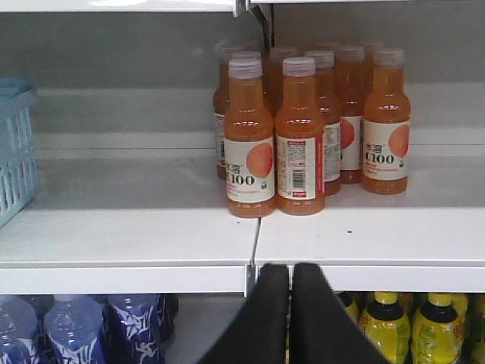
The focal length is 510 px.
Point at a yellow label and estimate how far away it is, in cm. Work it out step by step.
Location: (436, 345)
Endpoints: (413, 358), (457, 361)
Size in pixels = √((457 − 413)² + (361 − 358)²) = 44 px
Real size ≈ 5.5 cm
Depth = focal length × real size / size in pixels = 510 × 5.5 / 44 = 63.8 cm
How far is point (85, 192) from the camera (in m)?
0.749
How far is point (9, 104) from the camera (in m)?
0.627
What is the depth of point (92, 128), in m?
0.873
